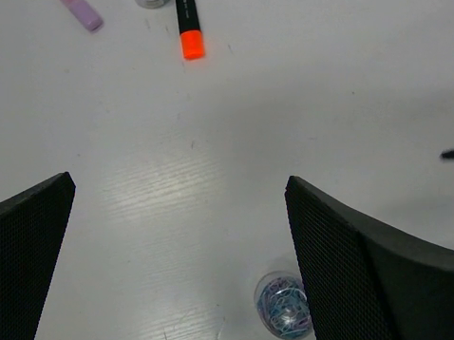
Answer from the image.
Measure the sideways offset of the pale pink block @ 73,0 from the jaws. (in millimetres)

left 160 mm

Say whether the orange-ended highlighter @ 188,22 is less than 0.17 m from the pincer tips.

no

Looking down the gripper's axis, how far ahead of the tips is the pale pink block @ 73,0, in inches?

approximately 14.8 in

